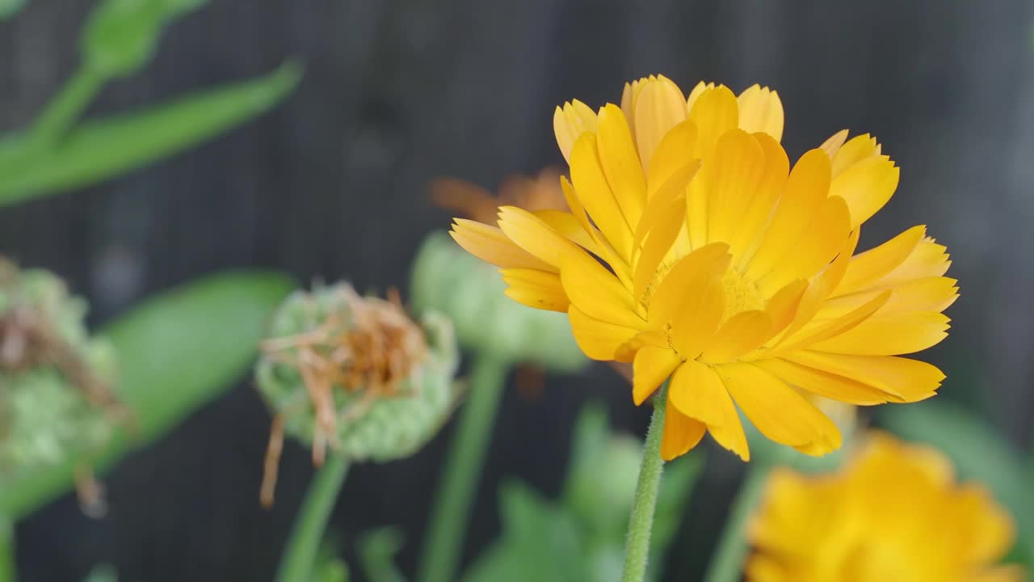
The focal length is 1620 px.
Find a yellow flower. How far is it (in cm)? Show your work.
Position in the image: (725, 263)
Opposite edges: (456, 221), (940, 375)
Size in the image = √((940 - 456)² + (375 - 221)²) = 508 px
True size ≈ 5.0 cm
Distance = focal length · true size / size in the image = 1620 · 5.0 / 508 = 15.9 cm
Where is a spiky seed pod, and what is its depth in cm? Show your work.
Position in the image: (355, 376)
Opposite edges: (255, 368), (452, 382)
Size in the image = √((452 - 255)² + (382 - 368)²) = 197 px
True size ≈ 2.4 cm
Distance = focal length · true size / size in the image = 1620 · 2.4 / 197 = 19.7 cm
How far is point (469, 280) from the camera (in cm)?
26.0
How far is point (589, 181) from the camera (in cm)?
15.8
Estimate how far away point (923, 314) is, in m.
0.16
